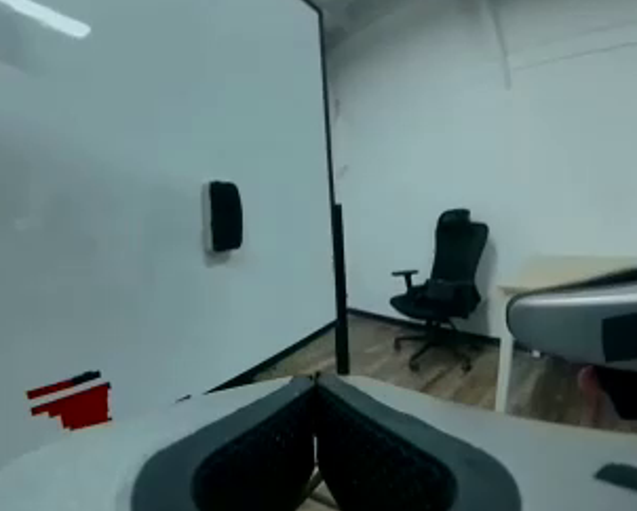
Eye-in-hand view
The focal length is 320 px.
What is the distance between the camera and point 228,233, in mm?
~515 mm
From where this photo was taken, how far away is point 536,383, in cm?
~181.9 cm
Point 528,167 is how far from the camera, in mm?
~2123 mm
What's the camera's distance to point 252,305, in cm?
~61.5 cm
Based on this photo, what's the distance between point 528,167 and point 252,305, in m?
~2.400 m
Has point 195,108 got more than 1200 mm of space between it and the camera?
no
